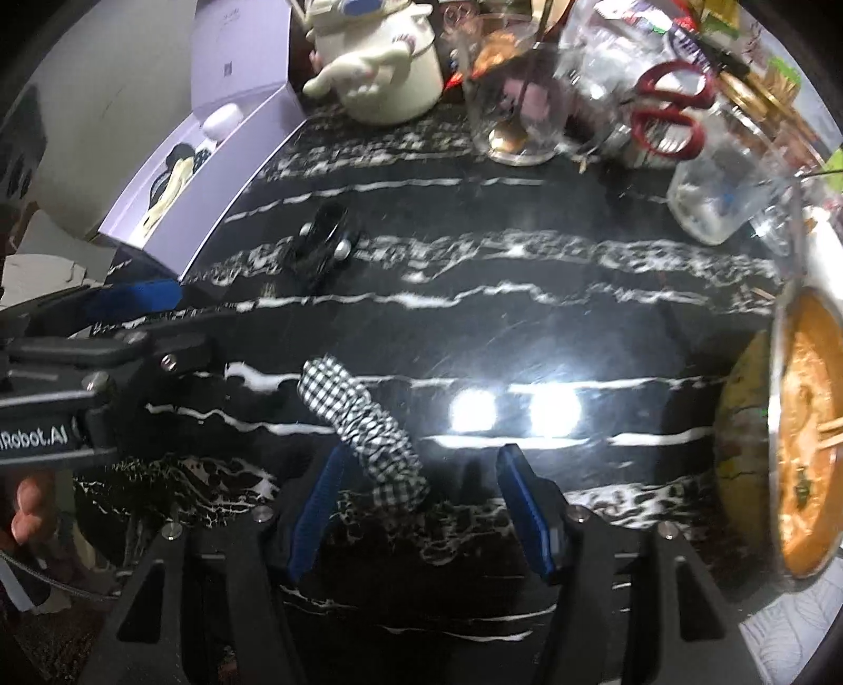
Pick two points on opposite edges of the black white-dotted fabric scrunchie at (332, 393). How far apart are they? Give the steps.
True span ~ 9.6 cm
Edge pixels: (314, 359), (416, 506)
Span in pixels = sqrt((416 - 314)**2 + (506 - 359)**2) = 179 px
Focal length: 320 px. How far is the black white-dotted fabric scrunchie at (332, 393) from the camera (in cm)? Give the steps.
Depth = focal length * true span / span in pixels = 320 * 9.6 / 179 = 17.2 cm
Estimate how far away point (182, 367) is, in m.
0.080
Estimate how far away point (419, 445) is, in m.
0.169
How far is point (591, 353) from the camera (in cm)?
16.6
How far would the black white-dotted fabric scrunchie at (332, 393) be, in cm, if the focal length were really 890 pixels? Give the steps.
Depth = focal length * true span / span in pixels = 890 * 9.6 / 179 = 47.7 cm
